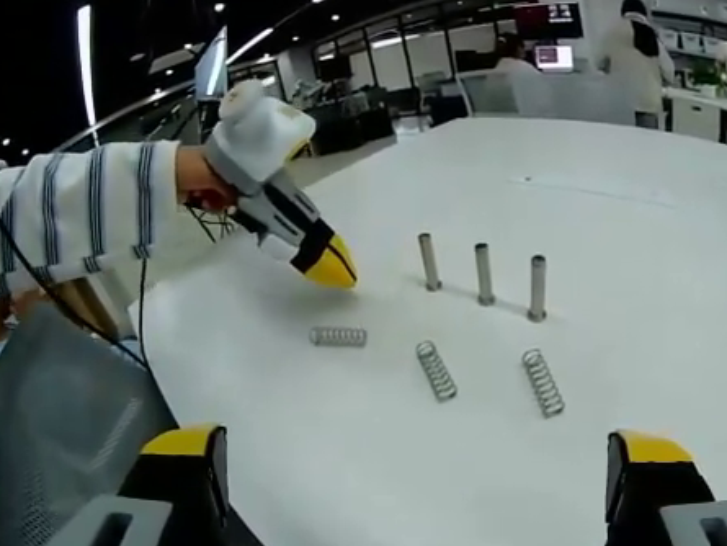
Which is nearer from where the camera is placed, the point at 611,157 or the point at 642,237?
the point at 642,237

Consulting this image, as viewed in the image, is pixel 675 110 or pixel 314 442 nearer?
pixel 314 442

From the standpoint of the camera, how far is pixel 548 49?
252.7cm

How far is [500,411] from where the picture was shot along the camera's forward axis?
8.09 inches

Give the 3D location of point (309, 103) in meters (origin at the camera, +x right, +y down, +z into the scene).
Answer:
(-0.887, -2.570, 4.816)

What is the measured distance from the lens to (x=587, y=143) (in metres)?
0.654

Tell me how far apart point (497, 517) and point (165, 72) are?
6.552m

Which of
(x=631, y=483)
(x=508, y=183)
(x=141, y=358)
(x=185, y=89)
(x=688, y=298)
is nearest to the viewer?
(x=631, y=483)

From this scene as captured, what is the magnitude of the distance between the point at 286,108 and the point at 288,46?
20.745 ft

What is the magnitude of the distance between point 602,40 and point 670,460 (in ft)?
9.231

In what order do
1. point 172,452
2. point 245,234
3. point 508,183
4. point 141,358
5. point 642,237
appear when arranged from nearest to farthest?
point 172,452
point 642,237
point 141,358
point 508,183
point 245,234

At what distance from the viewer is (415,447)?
20.3 centimetres

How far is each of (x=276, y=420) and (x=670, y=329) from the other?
1.098 feet

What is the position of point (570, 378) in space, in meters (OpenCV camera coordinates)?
(0.146, 0.075, 0.206)

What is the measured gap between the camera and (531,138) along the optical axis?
0.760 meters

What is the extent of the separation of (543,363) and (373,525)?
158 mm

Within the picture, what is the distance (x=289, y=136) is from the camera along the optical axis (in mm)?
248

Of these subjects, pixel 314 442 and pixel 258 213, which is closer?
pixel 314 442

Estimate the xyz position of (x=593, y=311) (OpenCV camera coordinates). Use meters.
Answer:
(0.197, 0.033, 0.250)

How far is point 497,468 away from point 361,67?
240.54 inches

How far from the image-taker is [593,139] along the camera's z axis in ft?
2.199

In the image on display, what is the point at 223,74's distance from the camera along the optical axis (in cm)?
52.3

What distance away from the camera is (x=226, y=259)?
0.570m
